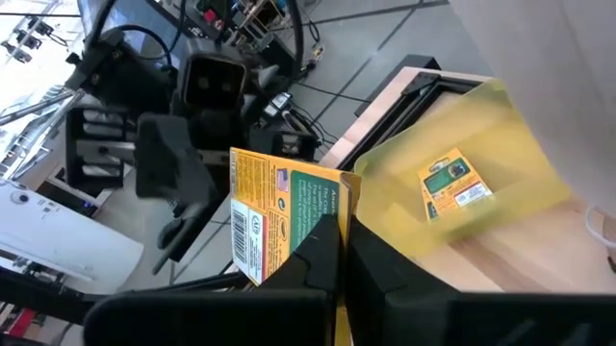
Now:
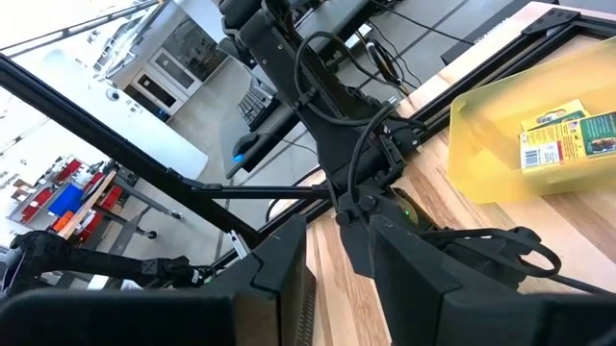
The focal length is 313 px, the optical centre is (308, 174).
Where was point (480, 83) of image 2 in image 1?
[378, 141]
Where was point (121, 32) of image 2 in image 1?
[31, 128]
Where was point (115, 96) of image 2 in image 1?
[24, 198]
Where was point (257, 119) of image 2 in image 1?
[180, 204]
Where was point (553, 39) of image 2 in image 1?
[426, 98]
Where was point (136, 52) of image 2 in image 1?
[50, 146]
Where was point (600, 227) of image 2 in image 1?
[500, 266]
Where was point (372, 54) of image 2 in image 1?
[289, 121]
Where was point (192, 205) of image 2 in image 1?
hidden
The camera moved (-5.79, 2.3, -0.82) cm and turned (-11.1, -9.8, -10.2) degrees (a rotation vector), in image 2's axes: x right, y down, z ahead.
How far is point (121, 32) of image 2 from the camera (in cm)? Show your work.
In image 1: (31, 128)
Lens distortion: small
Corrected for the turn = (31, 128) rotated by (11.1, 9.8, 10.2) degrees = (118, 32)
Disparity in x = 118 - 121 = -3 px, too small to triangulate
Depth by eye ≈ 441.9 cm
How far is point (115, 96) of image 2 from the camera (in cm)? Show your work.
In image 1: (24, 198)
Lens distortion: small
Corrected for the turn = (24, 198) rotated by (11.1, 9.8, 10.2) degrees = (110, 97)
Disparity in x = 110 - 115 = -5 px, too small to triangulate
Depth by eye ≈ 359.2 cm
